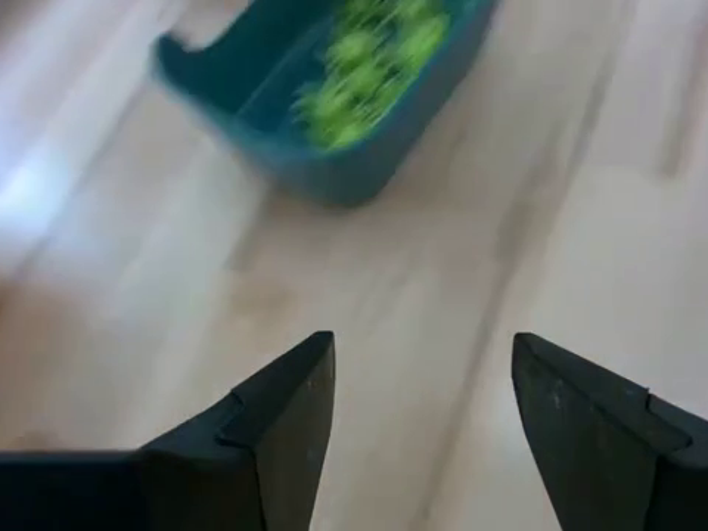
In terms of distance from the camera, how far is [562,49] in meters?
0.233

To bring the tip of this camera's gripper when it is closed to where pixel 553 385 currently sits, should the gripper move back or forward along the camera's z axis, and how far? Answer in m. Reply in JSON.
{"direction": "back", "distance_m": 0.026}

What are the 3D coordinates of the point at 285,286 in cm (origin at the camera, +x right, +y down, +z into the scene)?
(-3.0, 0.9, 21.3)

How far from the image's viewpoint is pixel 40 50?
28.4 cm

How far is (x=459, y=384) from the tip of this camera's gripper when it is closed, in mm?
88

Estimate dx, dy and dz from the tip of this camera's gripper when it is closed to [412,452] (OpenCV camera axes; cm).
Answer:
(0.6, 5.2, 7.4)

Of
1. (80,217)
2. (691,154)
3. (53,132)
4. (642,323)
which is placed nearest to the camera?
(642,323)

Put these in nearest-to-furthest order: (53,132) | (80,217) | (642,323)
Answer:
(642,323)
(80,217)
(53,132)

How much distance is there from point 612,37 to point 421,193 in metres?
0.129

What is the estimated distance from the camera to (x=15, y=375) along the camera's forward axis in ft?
0.718

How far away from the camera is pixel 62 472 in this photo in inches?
1.41

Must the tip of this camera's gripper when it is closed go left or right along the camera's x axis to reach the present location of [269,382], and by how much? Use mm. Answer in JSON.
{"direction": "left", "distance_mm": 30}

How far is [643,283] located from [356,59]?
0.545 ft

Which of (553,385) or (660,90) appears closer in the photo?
(553,385)

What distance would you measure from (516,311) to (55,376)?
0.663 feet

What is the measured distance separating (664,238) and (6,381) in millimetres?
294

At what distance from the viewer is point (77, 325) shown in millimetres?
223

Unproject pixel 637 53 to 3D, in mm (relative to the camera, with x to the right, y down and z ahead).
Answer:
(140, -104, 226)

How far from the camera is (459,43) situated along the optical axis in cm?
18.8

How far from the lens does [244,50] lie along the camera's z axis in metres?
0.228

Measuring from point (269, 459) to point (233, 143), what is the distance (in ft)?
0.474

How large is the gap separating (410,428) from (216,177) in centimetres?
14.9

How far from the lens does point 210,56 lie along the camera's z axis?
21.5 cm

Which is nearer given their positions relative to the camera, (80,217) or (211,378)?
(211,378)

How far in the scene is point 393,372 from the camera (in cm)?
19.4

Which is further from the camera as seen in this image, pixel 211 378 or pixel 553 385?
pixel 211 378

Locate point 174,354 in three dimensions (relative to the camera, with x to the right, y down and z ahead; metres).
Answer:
(-0.077, 0.039, 0.211)
